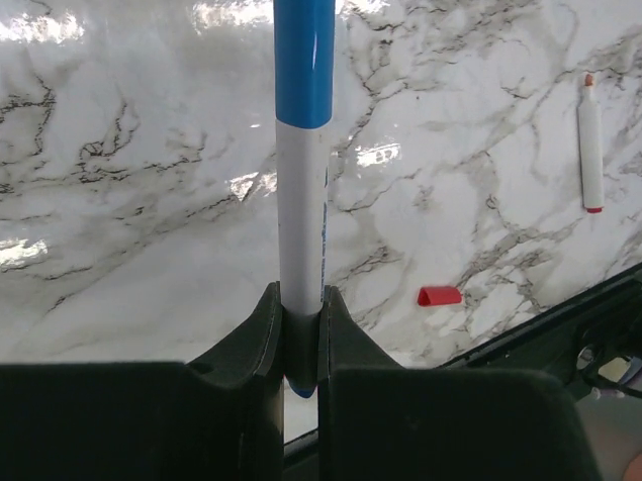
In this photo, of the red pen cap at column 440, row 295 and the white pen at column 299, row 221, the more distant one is the red pen cap.
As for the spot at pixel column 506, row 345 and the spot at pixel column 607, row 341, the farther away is the spot at pixel column 607, row 341.
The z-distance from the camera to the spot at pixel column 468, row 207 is 26 cm.
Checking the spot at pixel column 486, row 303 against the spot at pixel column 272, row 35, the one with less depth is the spot at pixel column 272, row 35.
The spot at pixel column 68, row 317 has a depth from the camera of 17 cm.
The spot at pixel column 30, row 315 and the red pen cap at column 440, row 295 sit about 23 cm from each other.
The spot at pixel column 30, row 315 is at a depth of 16 cm.
